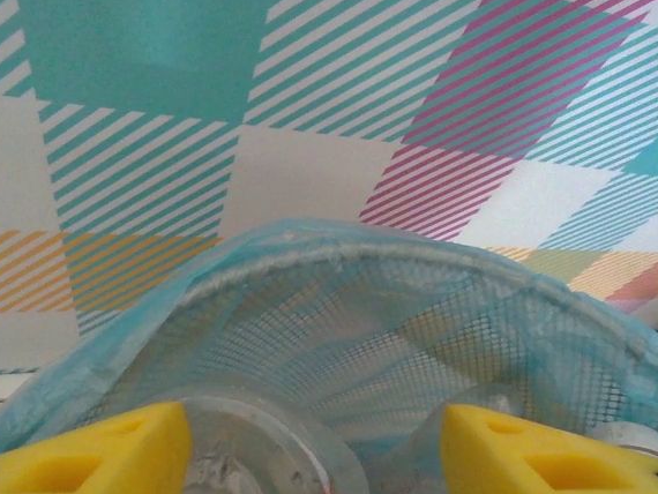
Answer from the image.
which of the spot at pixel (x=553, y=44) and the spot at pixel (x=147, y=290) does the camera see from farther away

The spot at pixel (x=147, y=290) is farther.

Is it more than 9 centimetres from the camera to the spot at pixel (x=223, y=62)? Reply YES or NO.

YES

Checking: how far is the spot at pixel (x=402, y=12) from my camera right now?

It's 19.1 centimetres away.

